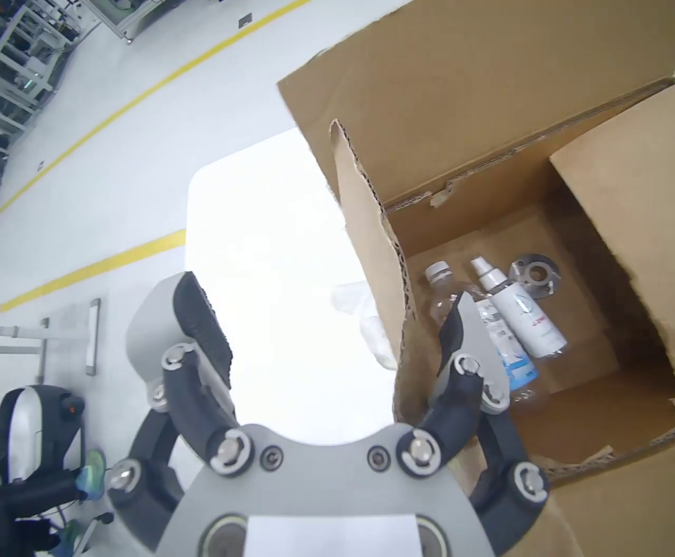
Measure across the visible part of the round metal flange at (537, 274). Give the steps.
Physical size ~ 5.6 cm
Endpoints: (518, 257), (555, 290)
Apparent size = sqrt((555 - 518)**2 + (290 - 257)**2) = 50 px
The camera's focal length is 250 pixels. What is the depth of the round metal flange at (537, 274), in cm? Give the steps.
Depth = focal length * physical size / apparent size = 250 * 5.6 / 50 = 28.0 cm
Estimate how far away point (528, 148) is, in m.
0.192
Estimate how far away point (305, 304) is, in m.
0.413
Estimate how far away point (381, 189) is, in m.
0.223
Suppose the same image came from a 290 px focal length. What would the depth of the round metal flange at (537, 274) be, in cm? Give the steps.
Depth = focal length * physical size / apparent size = 290 * 5.6 / 50 = 32.5 cm
